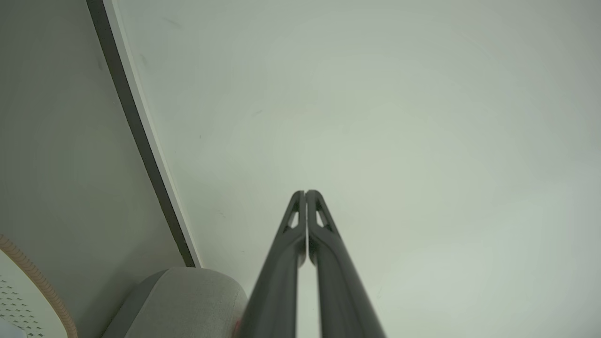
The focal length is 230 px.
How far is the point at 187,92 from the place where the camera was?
0.589 m

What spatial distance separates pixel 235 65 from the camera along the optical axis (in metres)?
0.554

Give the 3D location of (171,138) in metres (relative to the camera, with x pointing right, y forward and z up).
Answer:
(-0.377, 0.660, 0.121)

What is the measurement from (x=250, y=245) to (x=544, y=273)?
1.268m

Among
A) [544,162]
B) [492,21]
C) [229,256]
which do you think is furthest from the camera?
[229,256]

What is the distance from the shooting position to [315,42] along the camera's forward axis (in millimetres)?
525

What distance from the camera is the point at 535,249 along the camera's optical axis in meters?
0.851

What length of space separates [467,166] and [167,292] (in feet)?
3.020

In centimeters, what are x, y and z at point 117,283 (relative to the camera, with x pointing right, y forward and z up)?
(-50.2, 60.5, -28.5)

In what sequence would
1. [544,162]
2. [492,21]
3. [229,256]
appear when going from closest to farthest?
[492,21]
[544,162]
[229,256]

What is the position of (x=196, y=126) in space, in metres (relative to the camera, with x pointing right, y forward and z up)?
(-0.292, 0.639, 0.150)

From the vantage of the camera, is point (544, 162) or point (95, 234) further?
point (544, 162)

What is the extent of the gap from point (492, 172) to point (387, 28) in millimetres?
532

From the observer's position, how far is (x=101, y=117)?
1.801ft

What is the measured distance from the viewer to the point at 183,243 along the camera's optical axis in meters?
0.881

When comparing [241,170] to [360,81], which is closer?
[360,81]

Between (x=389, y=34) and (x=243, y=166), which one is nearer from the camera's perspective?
(x=389, y=34)

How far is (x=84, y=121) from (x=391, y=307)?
4.372 ft

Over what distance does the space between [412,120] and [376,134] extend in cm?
9.9

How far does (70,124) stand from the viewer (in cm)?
47.1

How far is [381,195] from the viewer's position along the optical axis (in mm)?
747

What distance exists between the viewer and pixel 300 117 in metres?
0.619

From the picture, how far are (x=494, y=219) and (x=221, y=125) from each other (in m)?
0.947
